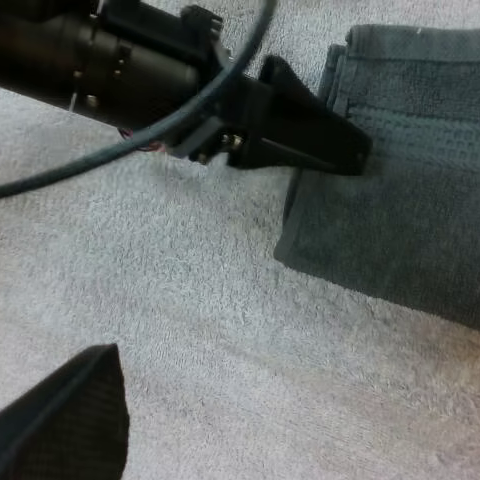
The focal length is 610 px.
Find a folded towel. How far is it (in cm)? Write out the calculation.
Pixel: (447, 200)
Opposite edges: (396, 302), (474, 30)
Span in the image = √((474 - 396)² + (302 - 30)²) = 283 px
Actual span ≈ 16.7 cm
Depth = focal length · actual span / span in the image = 610 · 16.7 / 283 = 36.0 cm
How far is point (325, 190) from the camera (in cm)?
37.8
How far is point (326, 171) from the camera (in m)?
0.346
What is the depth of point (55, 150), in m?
0.471
